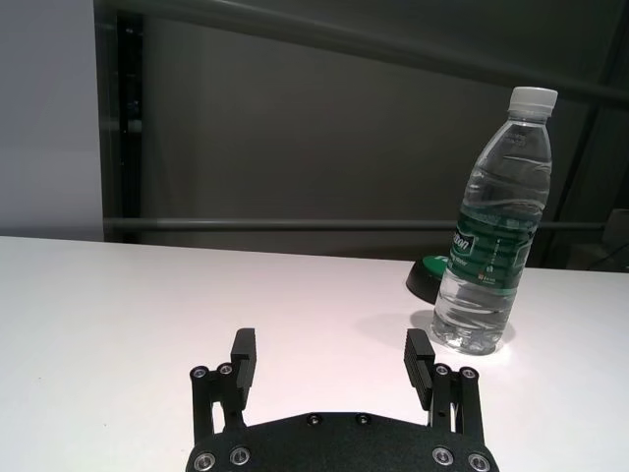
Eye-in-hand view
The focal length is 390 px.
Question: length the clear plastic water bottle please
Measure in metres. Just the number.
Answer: 0.211

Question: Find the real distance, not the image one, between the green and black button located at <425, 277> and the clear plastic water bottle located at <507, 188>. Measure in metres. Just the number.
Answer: 0.158

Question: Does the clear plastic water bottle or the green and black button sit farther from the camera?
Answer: green and black button

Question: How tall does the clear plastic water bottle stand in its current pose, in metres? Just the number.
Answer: 0.209

